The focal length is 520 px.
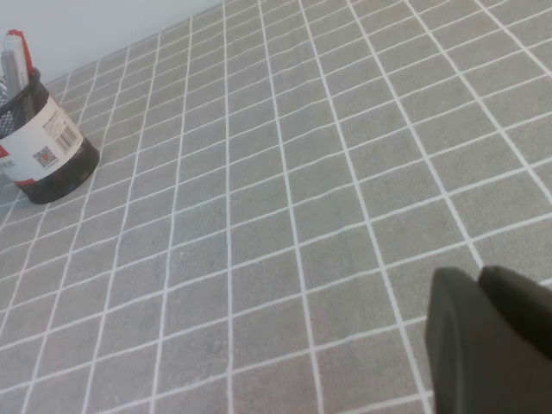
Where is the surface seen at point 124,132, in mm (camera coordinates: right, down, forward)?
(-154, -86, 560)

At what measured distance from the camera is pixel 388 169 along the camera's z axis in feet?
1.15

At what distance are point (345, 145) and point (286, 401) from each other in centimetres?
19.7

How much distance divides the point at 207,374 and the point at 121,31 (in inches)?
23.08

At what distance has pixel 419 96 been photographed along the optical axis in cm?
39.2

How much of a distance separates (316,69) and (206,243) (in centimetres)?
21.1

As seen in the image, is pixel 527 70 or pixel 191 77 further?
pixel 191 77

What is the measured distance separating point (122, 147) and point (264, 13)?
23.9 cm

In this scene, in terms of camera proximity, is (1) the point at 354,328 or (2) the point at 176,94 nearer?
(1) the point at 354,328

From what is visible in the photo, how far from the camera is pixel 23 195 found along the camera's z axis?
0.55 m

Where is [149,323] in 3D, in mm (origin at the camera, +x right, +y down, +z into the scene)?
(-78, 72, 342)

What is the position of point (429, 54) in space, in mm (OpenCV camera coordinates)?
(129, -128, 424)

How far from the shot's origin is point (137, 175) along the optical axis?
0.48m

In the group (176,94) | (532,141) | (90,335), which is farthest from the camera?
(176,94)

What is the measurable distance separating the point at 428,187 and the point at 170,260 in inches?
7.32

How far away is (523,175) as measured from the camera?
29.9cm

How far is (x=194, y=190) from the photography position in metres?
0.43

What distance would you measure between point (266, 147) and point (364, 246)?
0.15 meters

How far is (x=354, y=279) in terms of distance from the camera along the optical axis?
29.8cm

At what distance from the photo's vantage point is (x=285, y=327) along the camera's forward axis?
0.29m

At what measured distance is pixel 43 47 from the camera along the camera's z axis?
74.5 cm

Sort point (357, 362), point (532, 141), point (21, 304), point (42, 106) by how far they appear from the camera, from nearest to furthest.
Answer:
point (357, 362) → point (532, 141) → point (21, 304) → point (42, 106)

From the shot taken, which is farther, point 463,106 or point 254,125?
point 254,125
